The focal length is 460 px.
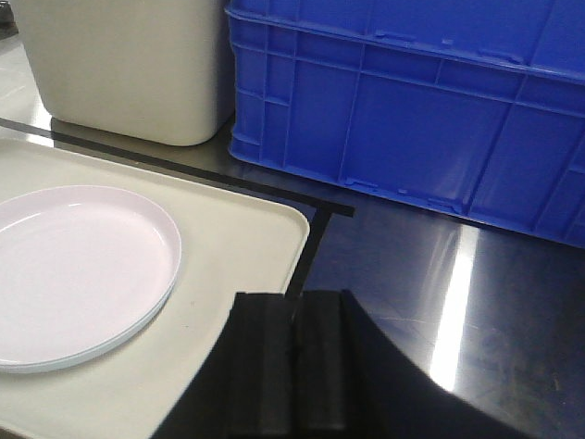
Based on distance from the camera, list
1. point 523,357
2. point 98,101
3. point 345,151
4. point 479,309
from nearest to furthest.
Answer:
point 523,357 → point 479,309 → point 345,151 → point 98,101

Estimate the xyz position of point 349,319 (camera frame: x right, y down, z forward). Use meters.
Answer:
(0.012, 0.022, 0.101)

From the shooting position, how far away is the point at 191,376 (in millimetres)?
318

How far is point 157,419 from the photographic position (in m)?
0.294

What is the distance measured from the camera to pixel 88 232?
0.409 metres

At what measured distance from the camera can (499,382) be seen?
1.109 feet

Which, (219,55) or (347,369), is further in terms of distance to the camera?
(219,55)

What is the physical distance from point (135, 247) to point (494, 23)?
35.0 cm

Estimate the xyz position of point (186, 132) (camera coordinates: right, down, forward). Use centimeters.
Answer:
(-12.3, -10.1, 53.0)

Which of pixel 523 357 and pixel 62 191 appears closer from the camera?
pixel 523 357

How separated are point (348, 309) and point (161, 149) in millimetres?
477

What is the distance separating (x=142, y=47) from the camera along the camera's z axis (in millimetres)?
464

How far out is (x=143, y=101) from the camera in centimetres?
50.9

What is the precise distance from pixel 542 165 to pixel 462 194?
77 mm

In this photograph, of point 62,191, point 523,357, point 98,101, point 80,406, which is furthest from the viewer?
point 98,101

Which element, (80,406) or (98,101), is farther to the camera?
(98,101)

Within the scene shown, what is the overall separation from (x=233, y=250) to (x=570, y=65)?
1.044 ft

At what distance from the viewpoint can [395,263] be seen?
1.390 ft

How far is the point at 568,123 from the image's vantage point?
0.396m

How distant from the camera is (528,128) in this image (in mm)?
408

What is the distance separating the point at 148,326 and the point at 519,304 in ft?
1.004

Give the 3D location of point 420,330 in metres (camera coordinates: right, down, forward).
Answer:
(0.101, 0.087, 0.367)

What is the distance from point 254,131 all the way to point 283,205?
4.04 inches
